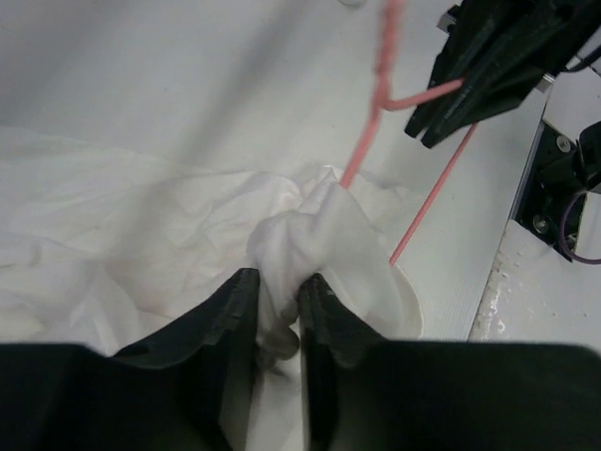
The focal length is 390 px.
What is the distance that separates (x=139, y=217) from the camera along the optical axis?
40.4 cm

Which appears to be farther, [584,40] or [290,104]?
[290,104]

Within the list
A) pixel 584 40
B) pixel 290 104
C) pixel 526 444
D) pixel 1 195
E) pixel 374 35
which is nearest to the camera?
pixel 526 444

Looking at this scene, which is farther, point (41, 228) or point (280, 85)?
point (280, 85)

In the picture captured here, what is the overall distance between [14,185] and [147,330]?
0.191m

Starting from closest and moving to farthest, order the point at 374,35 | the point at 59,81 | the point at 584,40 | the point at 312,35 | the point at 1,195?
the point at 584,40 < the point at 1,195 < the point at 59,81 < the point at 312,35 < the point at 374,35

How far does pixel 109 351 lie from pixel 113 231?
11.9 centimetres

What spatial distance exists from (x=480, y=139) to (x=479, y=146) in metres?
0.013

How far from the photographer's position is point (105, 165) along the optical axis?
40.5 centimetres

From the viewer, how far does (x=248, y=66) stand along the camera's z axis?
0.495 m

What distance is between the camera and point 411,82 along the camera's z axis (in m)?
0.578

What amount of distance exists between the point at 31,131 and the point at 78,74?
8.4cm

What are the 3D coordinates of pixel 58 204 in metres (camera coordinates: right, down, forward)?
(-0.241, -0.021, 0.379)

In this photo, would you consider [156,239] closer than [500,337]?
Yes

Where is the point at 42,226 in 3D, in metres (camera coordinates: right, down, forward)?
(-0.252, 0.001, 0.370)

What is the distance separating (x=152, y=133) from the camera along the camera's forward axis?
433 millimetres

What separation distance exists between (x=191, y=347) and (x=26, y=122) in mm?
432

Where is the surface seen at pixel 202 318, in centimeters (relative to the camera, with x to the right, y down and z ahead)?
(-2.4, 2.2, 9.2)

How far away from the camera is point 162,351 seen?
0.229 ft

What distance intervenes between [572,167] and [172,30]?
56.8 centimetres

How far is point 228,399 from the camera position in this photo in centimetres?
8.8

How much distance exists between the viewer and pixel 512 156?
0.608 metres

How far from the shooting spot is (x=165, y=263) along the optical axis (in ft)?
1.319
